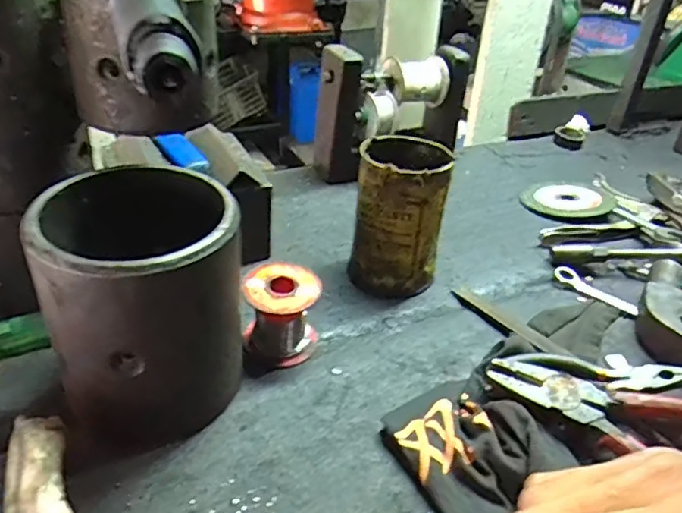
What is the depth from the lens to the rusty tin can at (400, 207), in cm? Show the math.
Edge pixels: (408, 135), (391, 298)
True size parallel to the image plane ≈ 13.5 cm
Apparent size = √((408 − 391)² + (298 − 135)²) = 164 px
Focal length ≈ 590 px
Depth = focal length × true size ÷ apparent size = 590 × 13.5 ÷ 164 = 48.6 cm
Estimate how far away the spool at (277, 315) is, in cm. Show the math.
Edge pixels: (281, 261), (281, 368)
True size parallel to the image plane ≈ 7.5 cm
Apparent size = 368 − 261 = 107 px
Depth = focal length × true size ÷ apparent size = 590 × 7.5 ÷ 107 = 41.4 cm
